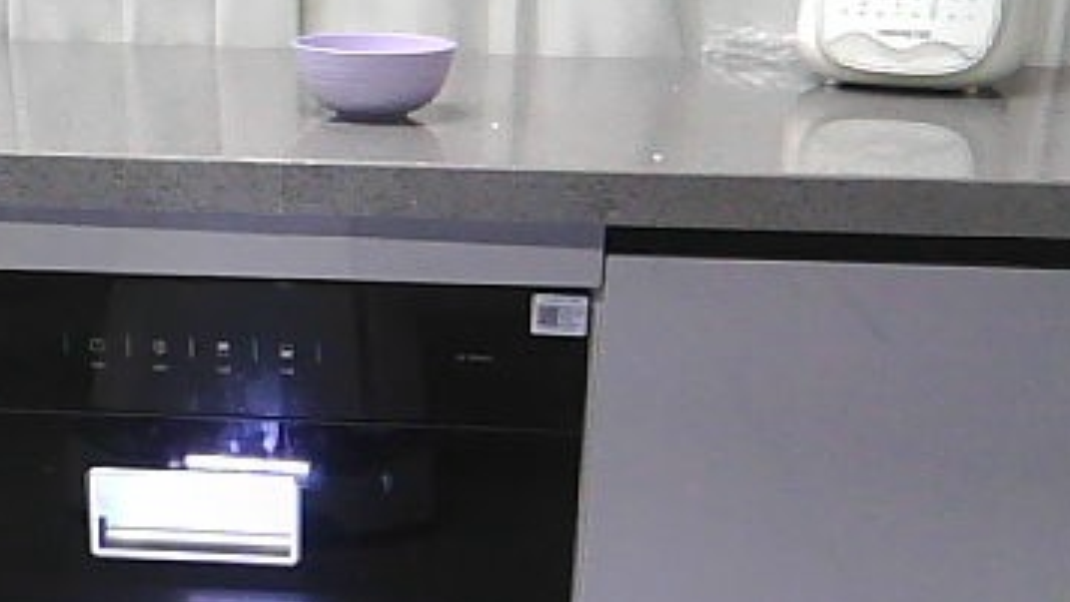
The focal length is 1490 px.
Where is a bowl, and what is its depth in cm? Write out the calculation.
Position in the image: (364, 76)
Edge pixels: (301, 77), (445, 77)
Size in the image = 445 - 301 = 144 px
Real size ≈ 11.2 cm
Distance = focal length × real size / size in the image = 1490 × 11.2 / 144 = 115.9 cm
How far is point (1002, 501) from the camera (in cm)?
108.5
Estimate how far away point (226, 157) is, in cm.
104.0
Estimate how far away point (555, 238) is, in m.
1.043
